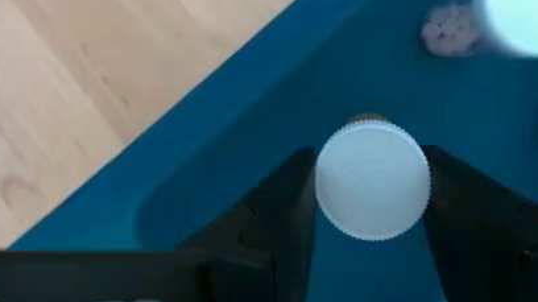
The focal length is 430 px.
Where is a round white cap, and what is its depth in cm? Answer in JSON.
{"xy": [372, 172], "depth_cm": 9.3}
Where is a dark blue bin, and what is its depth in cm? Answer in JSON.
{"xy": [335, 62], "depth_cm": 15.8}
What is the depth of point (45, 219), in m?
0.088
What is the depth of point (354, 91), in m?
0.159
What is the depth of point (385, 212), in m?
0.092
